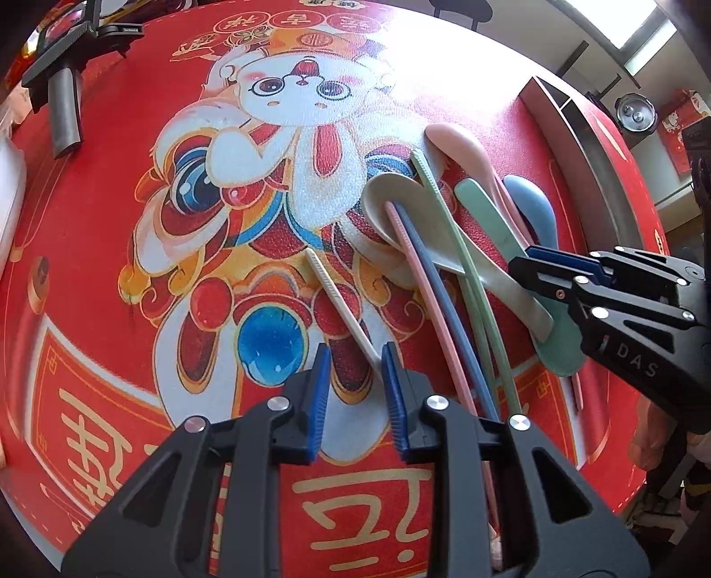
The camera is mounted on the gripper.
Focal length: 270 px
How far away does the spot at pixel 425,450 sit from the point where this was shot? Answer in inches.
2.5 inches.
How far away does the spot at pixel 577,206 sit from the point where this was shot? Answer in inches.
7.8 inches.
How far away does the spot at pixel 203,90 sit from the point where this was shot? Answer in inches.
6.3 inches.
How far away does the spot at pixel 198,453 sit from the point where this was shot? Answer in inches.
2.1 inches.
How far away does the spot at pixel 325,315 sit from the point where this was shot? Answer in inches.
5.3 inches.
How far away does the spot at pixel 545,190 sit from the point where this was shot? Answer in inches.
7.7 inches.
